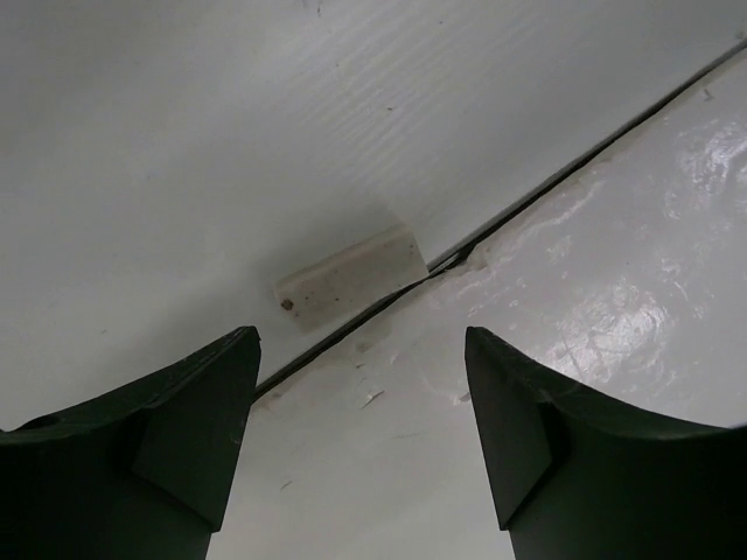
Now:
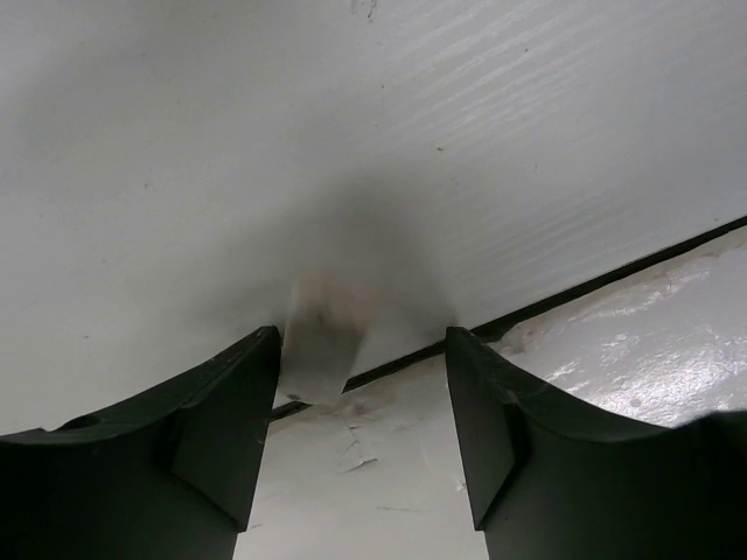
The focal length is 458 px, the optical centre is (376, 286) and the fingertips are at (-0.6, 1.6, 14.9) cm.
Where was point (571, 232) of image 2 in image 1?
[502, 161]
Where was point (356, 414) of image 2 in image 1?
[359, 353]
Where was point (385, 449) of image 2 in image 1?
[390, 380]
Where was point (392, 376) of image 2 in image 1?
[385, 310]
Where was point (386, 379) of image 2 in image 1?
[381, 314]
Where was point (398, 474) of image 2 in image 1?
[404, 401]
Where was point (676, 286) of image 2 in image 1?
[589, 190]
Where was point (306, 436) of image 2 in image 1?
[319, 383]
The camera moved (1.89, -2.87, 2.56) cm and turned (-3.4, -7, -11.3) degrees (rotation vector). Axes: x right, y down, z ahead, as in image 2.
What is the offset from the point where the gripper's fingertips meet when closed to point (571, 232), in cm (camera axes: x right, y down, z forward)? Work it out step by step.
Match in image 1: (502, 161)
Lens distortion: small
With the camera's turn undone = (502, 161) rotated by (3.4, 7, 11.3) degrees = (594, 160)
Shift in y = 160 - 232 = -72 px
Pixels from centre = 160 - 286 = -126 px
Depth = (focal length × move down - pixels from centre × move ahead) / shift = (458 × (-2.87) - (-126) × 2.56) / (-72) = (-1314.46 - (-322.56)) / (-72) = -991.9 / (-72) = 13.8 cm
Right of the camera = (x - centre x) × depth / focal length = (571 - 376) × 13.8 / 458 = 5.9 cm
Down from the camera = (y - centre y) × depth / focal length = (232 - 286) × 13.8 / 458 = -1.6 cm
Offset = (right, down, depth) - fingertips = (5.9, -1.6, 13.8) - (-0.6, 1.6, 14.9) = (6.5, -3.2, -1.1) cm
Between the fingers? no
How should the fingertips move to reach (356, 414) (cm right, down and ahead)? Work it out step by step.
Match in image 1: (359, 353)
Lens distortion: small
With the camera's turn undone = (359, 353) rotated by (3.4, 7, 11.3) degrees = (405, 327)
Shift in y = 327 - 414 = -87 px
Pixels from centre = 327 - 286 = 41 px
Depth = (focal length × move down - pixels from centre × move ahead) / shift = (458 × (-2.87) - 41 × 2.56) / (-87) = (-1314.46 - 104.96) / (-87) = -1419.42 / (-87) = 16.3 cm
Right of the camera = (x - centre x) × depth / focal length = (356 - 376) × 16.3 / 458 = -0.7 cm
Down from the camera = (y - centre y) × depth / focal length = (414 - 286) × 16.3 / 458 = 4.6 cm
Offset = (right, down, depth) - fingertips = (-0.7, 4.6, 16.3) - (-0.6, 1.6, 14.9) = (-0.1, 3.0, 1.4) cm
Between the fingers? no
